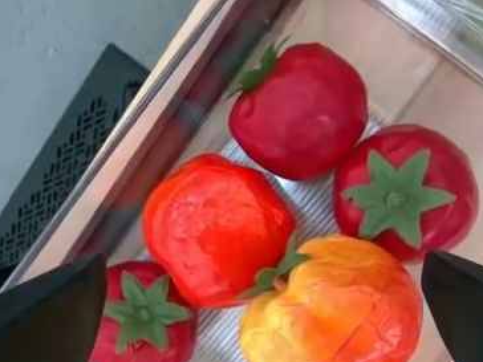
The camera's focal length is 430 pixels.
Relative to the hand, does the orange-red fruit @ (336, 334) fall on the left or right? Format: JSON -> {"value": "right"}
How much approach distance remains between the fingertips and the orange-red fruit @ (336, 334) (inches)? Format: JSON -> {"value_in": 1.3}
